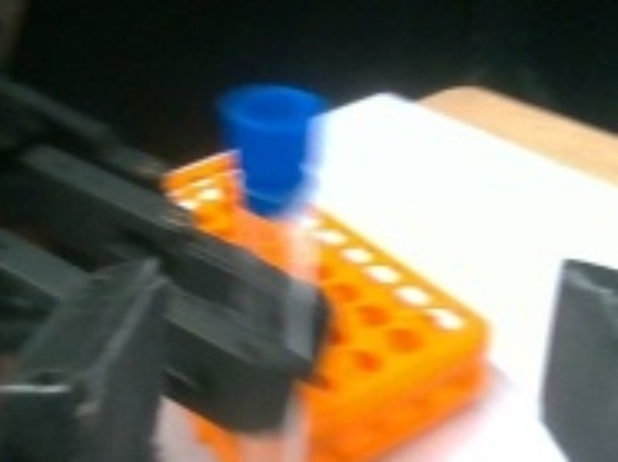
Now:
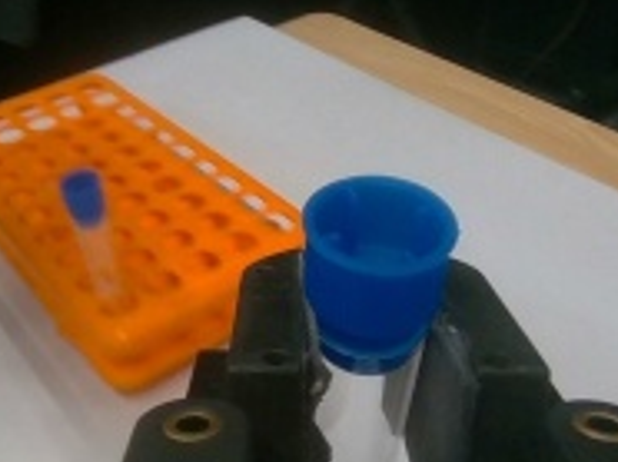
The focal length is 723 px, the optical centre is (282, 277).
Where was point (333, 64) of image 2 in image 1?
[484, 140]
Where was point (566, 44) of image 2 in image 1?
out of view
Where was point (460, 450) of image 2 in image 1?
on the gripper
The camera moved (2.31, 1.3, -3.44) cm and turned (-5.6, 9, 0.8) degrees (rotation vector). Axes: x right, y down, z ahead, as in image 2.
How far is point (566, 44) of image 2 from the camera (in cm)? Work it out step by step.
Match in image 1: out of view, so can't triangulate
Depth by eye ≈ 152.3 cm
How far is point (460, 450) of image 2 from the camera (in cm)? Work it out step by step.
Match in image 1: it moves with the camera, so can't triangulate
Depth by eye ≈ 7.8 cm
